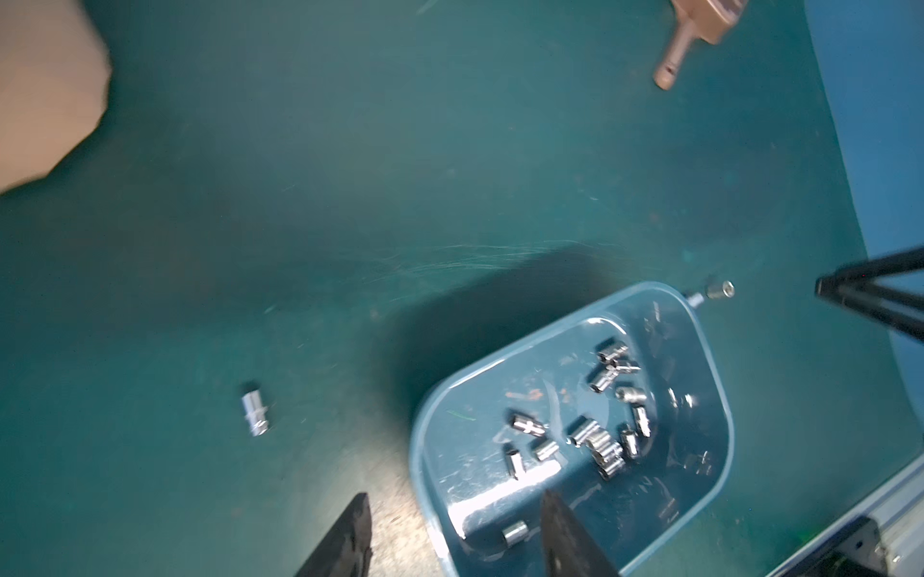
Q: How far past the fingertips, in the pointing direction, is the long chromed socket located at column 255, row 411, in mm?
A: 92
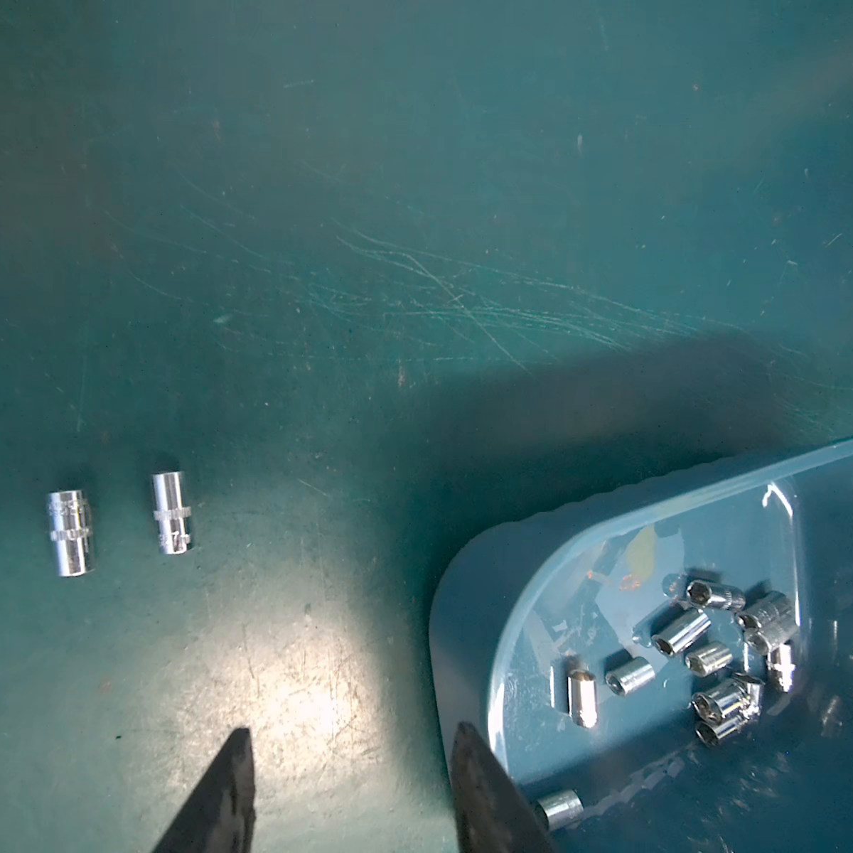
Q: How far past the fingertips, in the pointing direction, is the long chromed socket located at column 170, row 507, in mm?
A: 68
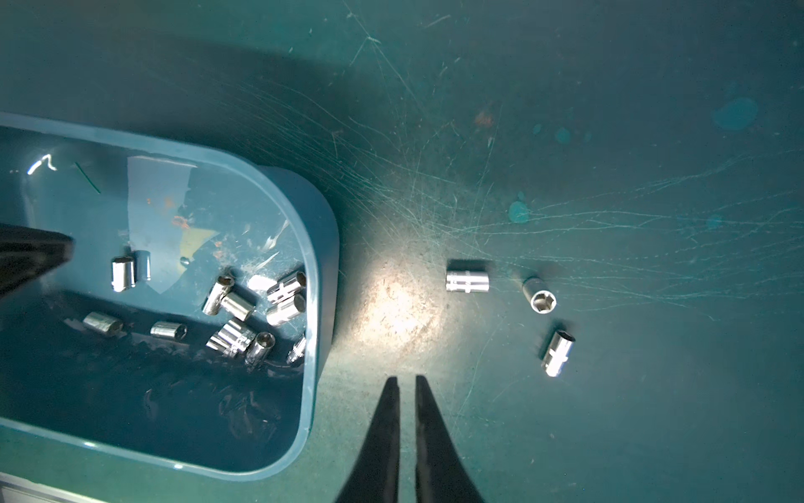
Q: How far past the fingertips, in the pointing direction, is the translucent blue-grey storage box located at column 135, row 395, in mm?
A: 62
